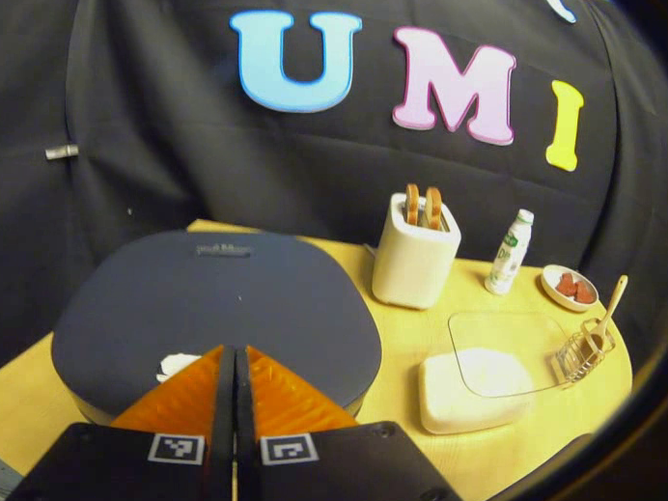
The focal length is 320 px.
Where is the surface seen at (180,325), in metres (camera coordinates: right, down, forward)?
(-0.085, 0.052, 0.158)

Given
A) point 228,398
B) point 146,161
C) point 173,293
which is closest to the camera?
point 228,398

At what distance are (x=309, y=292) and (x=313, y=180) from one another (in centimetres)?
60.4

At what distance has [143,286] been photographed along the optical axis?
17.8cm

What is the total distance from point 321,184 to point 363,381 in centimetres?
68.2

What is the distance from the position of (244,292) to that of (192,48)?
29.71 inches

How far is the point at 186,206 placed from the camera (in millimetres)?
785

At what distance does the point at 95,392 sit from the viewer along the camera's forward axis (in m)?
0.101

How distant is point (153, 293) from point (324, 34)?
0.748m

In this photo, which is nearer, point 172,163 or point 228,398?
point 228,398

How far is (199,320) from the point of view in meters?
0.167

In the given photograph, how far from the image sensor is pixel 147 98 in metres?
0.609

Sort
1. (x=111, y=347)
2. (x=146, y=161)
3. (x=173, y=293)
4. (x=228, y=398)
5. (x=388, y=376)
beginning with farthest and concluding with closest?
(x=146, y=161) → (x=388, y=376) → (x=173, y=293) → (x=111, y=347) → (x=228, y=398)

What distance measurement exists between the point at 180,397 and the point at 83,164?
3.061ft

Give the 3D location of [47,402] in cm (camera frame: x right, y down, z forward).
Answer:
(-33.3, 24.9, 22.4)

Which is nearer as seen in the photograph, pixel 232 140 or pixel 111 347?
pixel 111 347

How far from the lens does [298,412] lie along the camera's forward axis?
0.098 m

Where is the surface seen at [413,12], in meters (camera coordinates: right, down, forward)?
(0.277, -0.653, 0.553)

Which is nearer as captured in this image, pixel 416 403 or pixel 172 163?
pixel 416 403

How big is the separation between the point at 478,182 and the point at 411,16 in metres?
0.521

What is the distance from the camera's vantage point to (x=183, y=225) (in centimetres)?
81.8

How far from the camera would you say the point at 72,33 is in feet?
1.373

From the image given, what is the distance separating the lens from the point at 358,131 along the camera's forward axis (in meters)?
0.719
